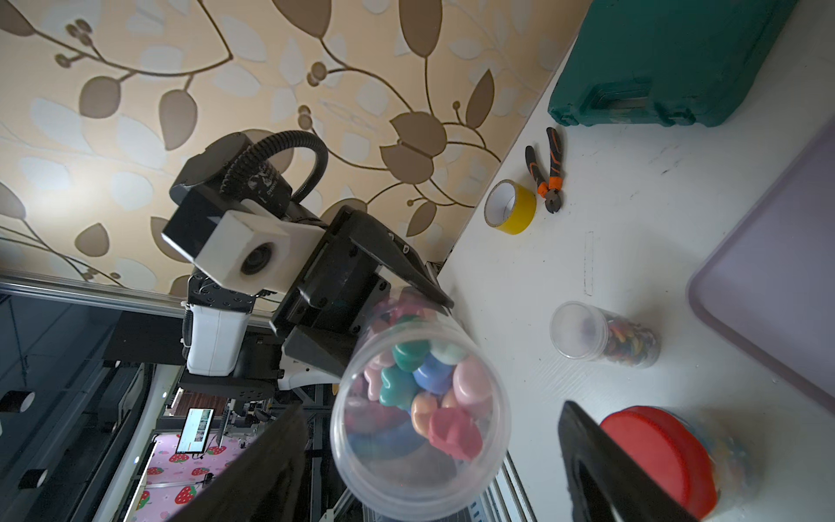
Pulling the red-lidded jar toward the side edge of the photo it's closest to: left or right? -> Right
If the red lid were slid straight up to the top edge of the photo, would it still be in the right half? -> Yes
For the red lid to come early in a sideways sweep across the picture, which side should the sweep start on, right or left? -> Right
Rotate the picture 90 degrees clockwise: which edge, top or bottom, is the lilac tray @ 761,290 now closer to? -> Bottom
